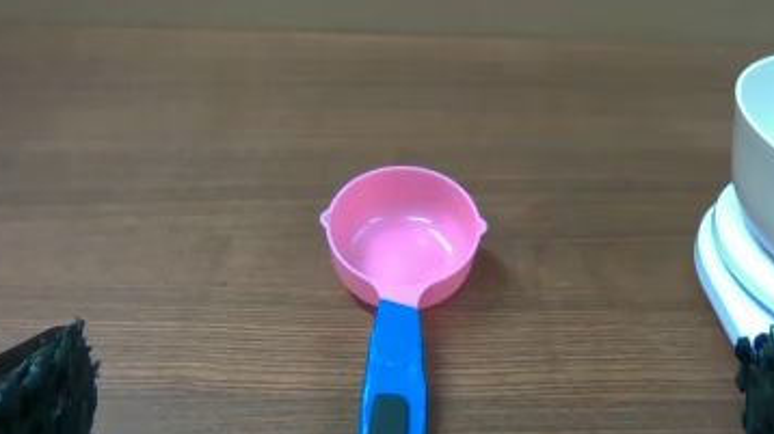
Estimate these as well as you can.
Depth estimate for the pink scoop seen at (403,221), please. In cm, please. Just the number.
36.9
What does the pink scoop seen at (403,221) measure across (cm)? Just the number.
7.5
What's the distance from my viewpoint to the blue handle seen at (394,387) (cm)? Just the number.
27.3
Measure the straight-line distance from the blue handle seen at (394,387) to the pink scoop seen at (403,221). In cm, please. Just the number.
10.9
